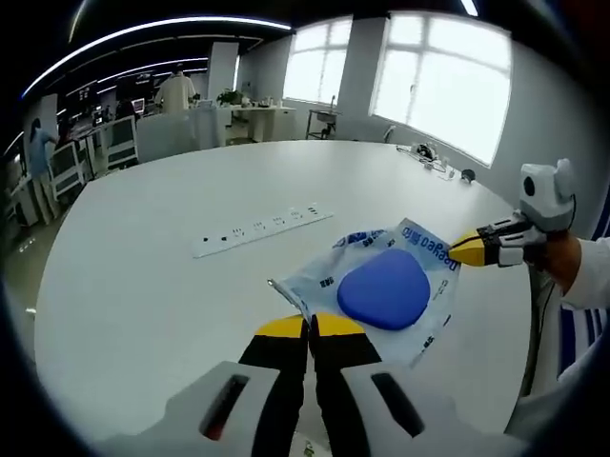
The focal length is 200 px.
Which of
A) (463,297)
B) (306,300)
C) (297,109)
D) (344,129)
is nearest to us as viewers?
(306,300)

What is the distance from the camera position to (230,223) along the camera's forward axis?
14.39 inches

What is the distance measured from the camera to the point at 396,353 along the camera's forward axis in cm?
12.1

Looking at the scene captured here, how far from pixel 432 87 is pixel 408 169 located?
1.792 m

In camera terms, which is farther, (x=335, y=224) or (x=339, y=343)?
(x=335, y=224)

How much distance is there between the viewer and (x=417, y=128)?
1988mm

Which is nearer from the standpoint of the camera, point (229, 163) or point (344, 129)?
point (229, 163)

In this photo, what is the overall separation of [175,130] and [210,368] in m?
0.999

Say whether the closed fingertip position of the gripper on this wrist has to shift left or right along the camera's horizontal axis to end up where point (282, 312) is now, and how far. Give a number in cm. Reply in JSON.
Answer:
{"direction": "left", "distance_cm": 3.3}

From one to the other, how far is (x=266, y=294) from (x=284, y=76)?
4847 millimetres

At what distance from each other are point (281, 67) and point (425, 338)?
203.38 inches

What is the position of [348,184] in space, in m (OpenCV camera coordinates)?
(0.114, -0.128, 0.594)

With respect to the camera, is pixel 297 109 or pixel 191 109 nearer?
pixel 191 109

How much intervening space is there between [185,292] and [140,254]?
0.134 metres

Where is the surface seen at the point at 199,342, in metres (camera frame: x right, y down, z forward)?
(-0.130, 0.136, 0.180)

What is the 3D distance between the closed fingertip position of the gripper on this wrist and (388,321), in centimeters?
7.0

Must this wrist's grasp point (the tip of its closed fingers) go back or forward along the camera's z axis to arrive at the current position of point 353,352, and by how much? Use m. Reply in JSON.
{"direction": "back", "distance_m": 0.054}

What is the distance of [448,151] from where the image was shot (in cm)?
172.1

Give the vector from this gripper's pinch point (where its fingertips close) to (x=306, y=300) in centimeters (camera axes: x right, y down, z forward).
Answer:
(0.0, 0.1, 0.9)

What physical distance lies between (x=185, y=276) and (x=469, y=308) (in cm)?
48.5

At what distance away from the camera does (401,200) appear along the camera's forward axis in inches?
22.60

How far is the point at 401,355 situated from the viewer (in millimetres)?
120

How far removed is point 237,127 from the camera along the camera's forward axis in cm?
453.8

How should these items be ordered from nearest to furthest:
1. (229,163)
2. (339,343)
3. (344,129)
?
(339,343), (229,163), (344,129)

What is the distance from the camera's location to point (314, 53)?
2766 mm

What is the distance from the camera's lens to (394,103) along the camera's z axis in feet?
6.927

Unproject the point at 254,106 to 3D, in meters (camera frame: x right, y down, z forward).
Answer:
(-0.929, -2.007, 2.829)
